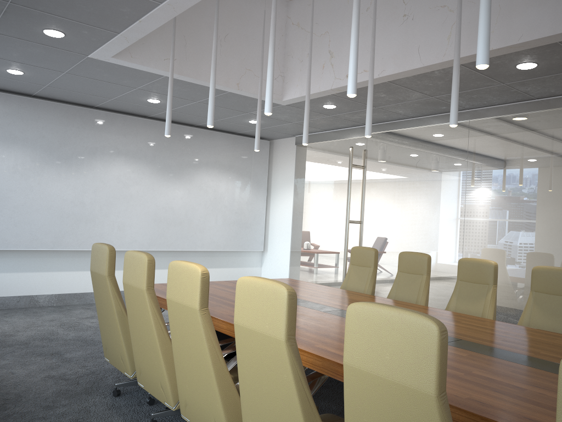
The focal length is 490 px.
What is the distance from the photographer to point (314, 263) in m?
9.76

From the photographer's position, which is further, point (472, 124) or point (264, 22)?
point (472, 124)

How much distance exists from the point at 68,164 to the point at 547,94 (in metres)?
7.36

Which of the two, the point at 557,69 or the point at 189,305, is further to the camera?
the point at 557,69

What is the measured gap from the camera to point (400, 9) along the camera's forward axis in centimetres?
570

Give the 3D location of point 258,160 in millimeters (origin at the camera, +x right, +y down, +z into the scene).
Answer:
(-505, -1113, 10783)

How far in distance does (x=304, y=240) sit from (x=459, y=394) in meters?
7.64

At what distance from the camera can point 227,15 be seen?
671 centimetres

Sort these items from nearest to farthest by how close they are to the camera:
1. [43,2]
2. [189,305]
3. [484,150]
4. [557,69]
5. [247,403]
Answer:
1. [247,403]
2. [189,305]
3. [43,2]
4. [557,69]
5. [484,150]

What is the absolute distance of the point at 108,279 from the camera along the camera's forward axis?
413 cm

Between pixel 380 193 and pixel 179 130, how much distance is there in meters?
4.09

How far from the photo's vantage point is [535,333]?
13.0 ft

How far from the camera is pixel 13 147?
7.76 metres

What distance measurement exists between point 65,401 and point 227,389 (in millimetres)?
2143

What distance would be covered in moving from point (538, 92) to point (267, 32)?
3.77 m

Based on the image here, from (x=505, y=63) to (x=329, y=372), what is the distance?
4020 mm

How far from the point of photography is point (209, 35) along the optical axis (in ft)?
21.5

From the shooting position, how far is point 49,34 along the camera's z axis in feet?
16.5

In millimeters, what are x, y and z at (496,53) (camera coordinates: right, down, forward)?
(2162, -1579, 4872)

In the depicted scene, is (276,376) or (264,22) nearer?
(276,376)

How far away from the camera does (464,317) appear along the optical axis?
4504 mm

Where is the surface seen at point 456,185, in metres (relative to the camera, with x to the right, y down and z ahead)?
(2.68, -0.39, 7.41)

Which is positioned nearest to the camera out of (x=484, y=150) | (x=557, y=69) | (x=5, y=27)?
(x=5, y=27)
